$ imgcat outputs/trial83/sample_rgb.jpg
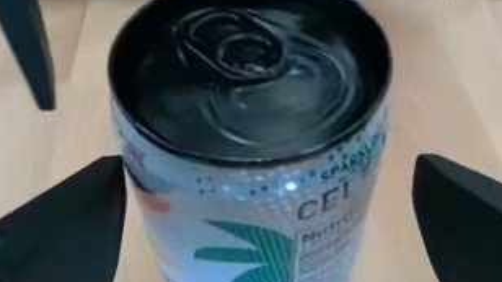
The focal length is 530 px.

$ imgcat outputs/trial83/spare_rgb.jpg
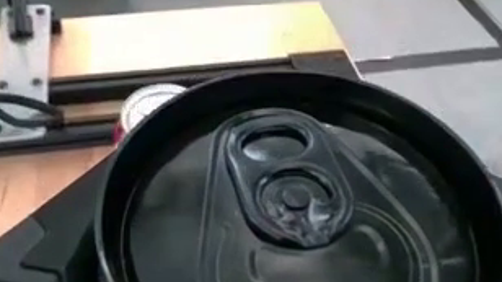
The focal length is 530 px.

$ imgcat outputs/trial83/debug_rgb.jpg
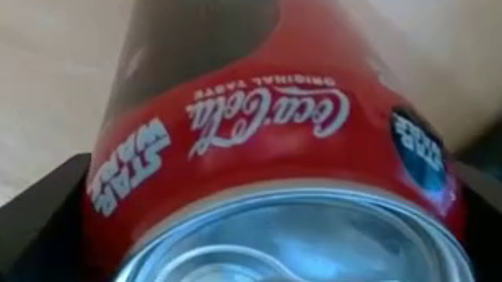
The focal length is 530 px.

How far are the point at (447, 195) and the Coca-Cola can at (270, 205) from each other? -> Approx. 1.0 in.
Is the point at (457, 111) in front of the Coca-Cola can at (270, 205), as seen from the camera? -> Nope.
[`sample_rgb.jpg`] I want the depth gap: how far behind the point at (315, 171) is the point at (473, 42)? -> Approx. 9.7 in.
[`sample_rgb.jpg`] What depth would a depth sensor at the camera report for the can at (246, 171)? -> Approx. 3.5 in.
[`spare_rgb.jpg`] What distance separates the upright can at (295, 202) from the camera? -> Approx. 3.3 in.
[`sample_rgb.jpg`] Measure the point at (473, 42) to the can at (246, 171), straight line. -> Approx. 11.6 in.
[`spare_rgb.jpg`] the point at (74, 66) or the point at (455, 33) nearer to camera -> The point at (74, 66).
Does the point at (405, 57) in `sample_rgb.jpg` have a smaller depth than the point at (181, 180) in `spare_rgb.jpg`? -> Nope.
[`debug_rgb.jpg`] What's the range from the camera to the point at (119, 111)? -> Approx. 3.4 in.
